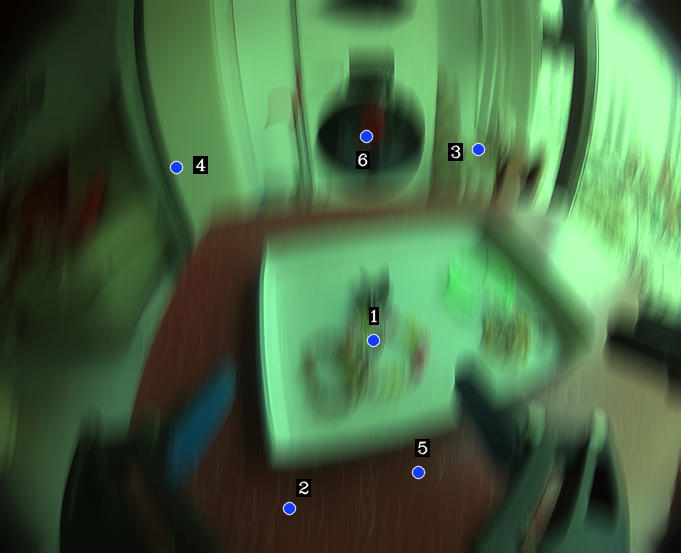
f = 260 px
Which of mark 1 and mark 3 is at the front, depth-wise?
mark 1
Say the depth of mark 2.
12.9 cm
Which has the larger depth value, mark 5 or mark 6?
mark 6
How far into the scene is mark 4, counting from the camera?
74.5 cm
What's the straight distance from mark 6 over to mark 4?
80.1 cm
